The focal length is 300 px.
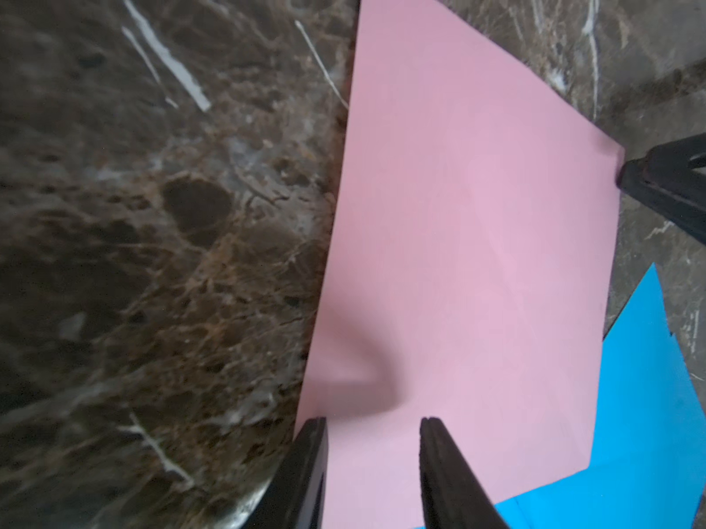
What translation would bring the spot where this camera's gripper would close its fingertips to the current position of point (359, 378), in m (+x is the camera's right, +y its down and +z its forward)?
(-0.004, -0.013, 0.009)

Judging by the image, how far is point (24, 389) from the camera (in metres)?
0.071

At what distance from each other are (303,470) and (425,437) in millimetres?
34

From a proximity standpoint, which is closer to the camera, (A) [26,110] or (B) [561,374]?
(A) [26,110]

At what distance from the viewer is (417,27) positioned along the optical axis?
107 millimetres

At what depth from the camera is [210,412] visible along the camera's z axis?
3.39 inches

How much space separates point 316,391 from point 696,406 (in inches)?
15.09

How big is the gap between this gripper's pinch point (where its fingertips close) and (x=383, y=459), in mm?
24

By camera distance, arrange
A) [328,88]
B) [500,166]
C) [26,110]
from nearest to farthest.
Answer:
[26,110] < [328,88] < [500,166]

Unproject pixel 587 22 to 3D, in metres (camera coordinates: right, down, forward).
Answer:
(0.128, -0.124, 0.153)

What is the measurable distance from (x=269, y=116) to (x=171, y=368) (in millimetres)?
71

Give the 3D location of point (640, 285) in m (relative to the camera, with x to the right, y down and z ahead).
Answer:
(0.202, 0.014, 0.194)

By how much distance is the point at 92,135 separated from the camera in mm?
73

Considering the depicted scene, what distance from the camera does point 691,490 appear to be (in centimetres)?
26.2

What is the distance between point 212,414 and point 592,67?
0.773 ft

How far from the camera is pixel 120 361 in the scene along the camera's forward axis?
0.077 m

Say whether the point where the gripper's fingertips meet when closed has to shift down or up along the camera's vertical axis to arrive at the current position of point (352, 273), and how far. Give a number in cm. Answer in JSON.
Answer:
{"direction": "up", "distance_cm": 4.7}

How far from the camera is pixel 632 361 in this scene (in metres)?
0.195

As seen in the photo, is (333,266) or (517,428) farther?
(517,428)

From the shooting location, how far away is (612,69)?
0.544ft

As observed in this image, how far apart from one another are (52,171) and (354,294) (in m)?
0.080

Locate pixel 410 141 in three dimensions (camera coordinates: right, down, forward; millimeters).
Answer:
(22, -43, 108)

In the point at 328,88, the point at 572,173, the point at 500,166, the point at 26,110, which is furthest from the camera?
the point at 572,173

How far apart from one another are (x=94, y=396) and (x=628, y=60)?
0.966 feet

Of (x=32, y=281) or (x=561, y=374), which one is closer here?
(x=32, y=281)

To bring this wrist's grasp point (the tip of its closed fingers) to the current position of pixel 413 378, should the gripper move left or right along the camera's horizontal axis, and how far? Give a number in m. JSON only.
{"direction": "right", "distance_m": 0.017}

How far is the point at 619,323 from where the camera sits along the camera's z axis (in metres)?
0.184
